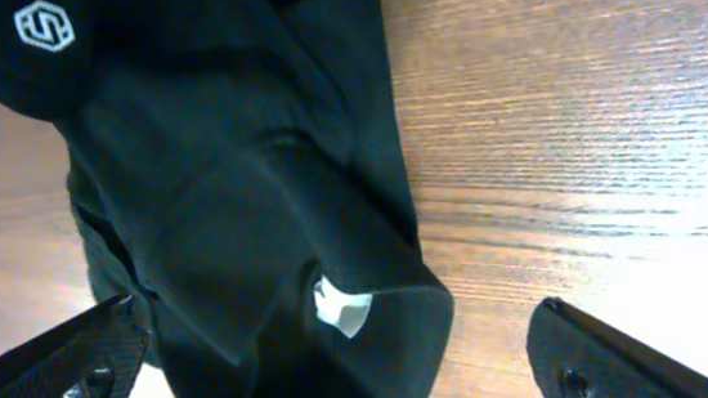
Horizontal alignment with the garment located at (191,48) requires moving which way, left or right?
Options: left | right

left

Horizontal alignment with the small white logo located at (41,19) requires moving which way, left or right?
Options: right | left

left

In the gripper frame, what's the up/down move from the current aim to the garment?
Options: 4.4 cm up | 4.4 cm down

4.4 cm up

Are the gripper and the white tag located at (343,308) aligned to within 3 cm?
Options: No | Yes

No

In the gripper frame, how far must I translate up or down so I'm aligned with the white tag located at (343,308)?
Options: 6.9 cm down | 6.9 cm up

6.9 cm down

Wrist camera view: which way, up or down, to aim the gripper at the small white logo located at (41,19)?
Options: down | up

up

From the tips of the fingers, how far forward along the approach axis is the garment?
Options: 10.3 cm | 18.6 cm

10.3 cm

